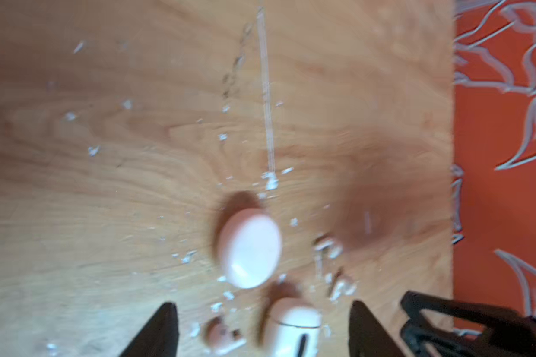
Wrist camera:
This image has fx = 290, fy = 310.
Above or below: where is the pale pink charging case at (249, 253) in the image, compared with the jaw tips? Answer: above
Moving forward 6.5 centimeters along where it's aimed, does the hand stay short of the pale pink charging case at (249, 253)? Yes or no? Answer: yes
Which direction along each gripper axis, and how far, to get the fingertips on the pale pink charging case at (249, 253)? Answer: left: 0.6 centimeters, then down: 5.6 centimeters, then forward: 8.2 centimeters
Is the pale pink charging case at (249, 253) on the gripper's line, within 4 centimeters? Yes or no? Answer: no
